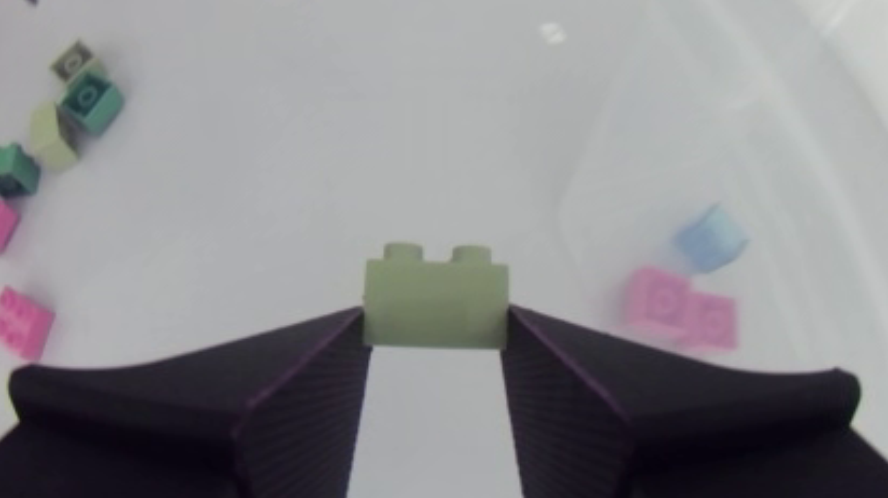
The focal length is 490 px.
Prompt: I need the length of the pale green brick seen at column 434, row 298. Answer in cm. Roughly is fine. Tell me briefly.
Response: around 3 centimetres

Prompt: Edge to edge, how wide is the pale green brick seen at column 434, row 298 in cm? Roughly is fine. Answer in a sentence.
Response: I'd estimate 2 centimetres.

Prompt: what is distance of the light blue brick seen at column 708, row 236 to the camera
Answer in cm. Roughly is fine. Answer in a sentence.
Response: Its depth is about 15 centimetres.

